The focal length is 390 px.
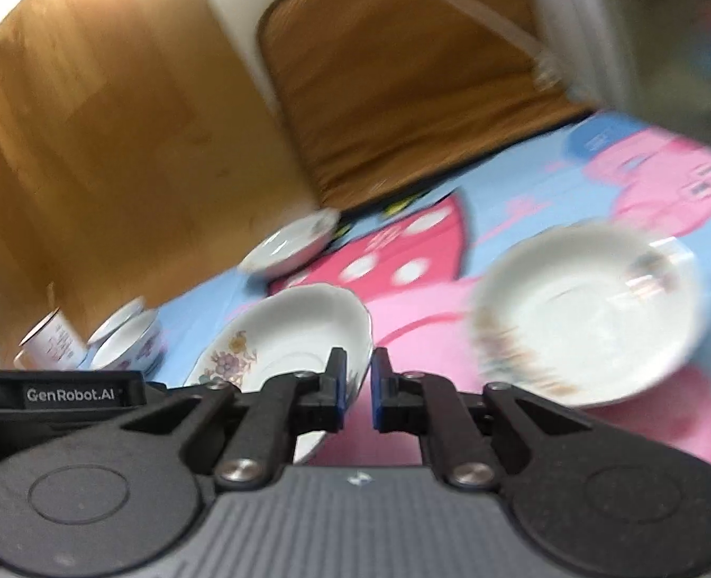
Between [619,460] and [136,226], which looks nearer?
[619,460]

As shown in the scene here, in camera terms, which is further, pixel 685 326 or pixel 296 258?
pixel 296 258

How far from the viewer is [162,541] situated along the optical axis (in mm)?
39

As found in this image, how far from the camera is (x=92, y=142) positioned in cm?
43.9

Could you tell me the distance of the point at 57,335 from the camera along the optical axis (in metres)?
0.46

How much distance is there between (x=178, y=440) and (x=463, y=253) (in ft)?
0.78

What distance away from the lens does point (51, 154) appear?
43.4 cm

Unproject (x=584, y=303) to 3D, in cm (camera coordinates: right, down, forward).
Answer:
(10.5, 0.8, 16.0)

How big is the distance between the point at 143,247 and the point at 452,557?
59.7cm

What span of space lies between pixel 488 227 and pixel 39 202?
0.64 meters

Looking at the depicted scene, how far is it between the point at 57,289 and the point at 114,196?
22.5 cm

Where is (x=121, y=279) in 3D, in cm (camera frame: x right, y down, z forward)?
(-36.9, -1.0, 54.8)

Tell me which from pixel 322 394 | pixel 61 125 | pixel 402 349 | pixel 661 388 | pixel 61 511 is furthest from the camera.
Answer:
pixel 61 125

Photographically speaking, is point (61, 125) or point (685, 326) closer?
point (685, 326)

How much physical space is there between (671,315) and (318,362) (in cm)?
15.4

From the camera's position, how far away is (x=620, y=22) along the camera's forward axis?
33.4 centimetres

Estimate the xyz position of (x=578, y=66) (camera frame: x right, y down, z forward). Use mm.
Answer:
(319, -310, 430)

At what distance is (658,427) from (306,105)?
1.550ft

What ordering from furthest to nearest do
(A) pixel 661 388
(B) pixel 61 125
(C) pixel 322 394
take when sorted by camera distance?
(B) pixel 61 125, (A) pixel 661 388, (C) pixel 322 394

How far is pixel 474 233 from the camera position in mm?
280

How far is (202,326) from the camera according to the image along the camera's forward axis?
381mm

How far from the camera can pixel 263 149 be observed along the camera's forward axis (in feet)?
1.60

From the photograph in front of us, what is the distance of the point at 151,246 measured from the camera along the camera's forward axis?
53.1 cm
